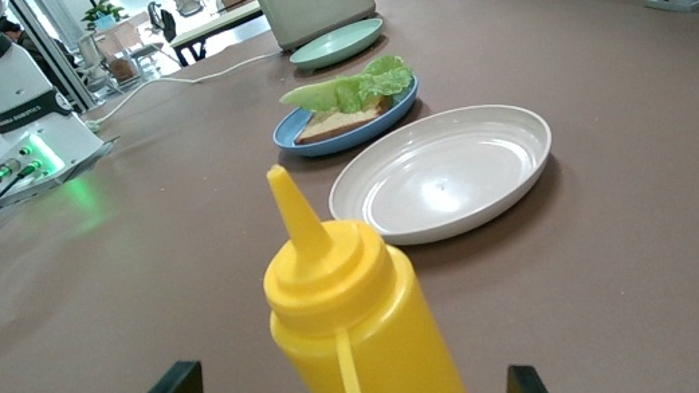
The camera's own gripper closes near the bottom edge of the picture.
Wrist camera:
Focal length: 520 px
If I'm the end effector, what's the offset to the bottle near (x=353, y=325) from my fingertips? Approximately 0.0 inches left, 1.0 inches up and 0.7 inches back.
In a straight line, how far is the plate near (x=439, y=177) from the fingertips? About 12.5 inches straight-line.
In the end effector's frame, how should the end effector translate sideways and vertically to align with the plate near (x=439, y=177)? Aligning the claw with the plate near (x=439, y=177) in the gripper's frame takes 2.1 inches right and 1.3 inches up.
